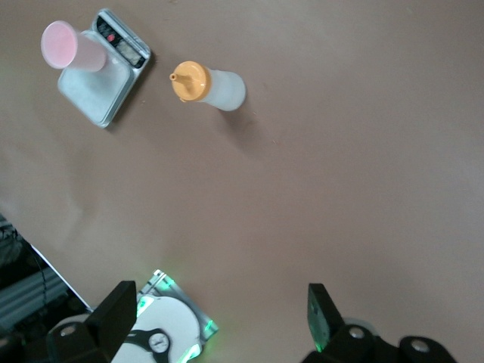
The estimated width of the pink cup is 0.070 m.
